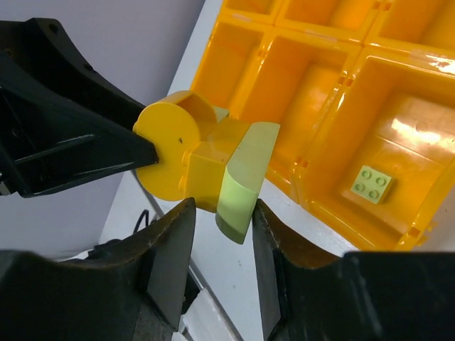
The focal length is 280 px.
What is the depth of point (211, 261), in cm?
48.8
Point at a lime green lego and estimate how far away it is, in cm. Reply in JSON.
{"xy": [372, 185], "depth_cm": 29.3}
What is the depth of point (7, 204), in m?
0.617
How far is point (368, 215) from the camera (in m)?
0.308
